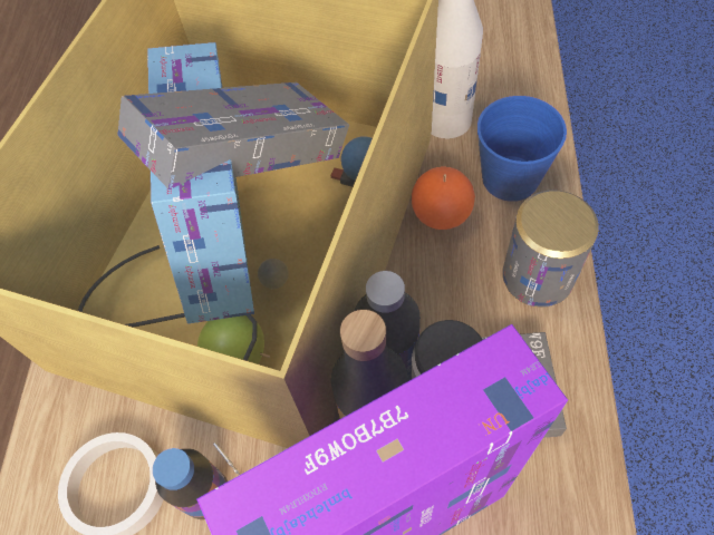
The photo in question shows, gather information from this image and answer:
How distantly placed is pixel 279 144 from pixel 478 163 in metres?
0.306

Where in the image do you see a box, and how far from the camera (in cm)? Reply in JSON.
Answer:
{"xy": [229, 129], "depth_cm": 54.3}

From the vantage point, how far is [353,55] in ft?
2.414

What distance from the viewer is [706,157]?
1829 millimetres

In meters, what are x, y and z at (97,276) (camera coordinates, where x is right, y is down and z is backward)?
(-0.282, 0.010, -0.741)

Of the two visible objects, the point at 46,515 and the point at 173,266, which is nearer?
the point at 173,266

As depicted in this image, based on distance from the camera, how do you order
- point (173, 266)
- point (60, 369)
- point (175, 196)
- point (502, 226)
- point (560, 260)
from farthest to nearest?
point (502, 226)
point (60, 369)
point (560, 260)
point (173, 266)
point (175, 196)

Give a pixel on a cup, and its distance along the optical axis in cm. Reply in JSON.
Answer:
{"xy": [519, 140], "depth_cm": 77.3}

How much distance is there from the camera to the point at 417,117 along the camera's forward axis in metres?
0.694

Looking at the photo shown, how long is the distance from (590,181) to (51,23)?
52.29 inches

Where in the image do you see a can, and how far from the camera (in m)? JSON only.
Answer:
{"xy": [549, 247], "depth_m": 0.609}

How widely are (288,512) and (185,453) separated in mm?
236

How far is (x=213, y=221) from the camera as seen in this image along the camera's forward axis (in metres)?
0.539

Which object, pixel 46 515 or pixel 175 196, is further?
pixel 46 515

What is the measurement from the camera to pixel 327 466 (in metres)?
0.362

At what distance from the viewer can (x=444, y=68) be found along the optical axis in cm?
71.9

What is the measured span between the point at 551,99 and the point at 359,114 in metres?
0.237

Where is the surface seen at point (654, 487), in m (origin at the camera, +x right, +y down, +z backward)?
(0.624, 0.462, -1.430)

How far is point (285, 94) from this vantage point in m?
0.624

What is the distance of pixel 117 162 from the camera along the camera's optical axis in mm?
724
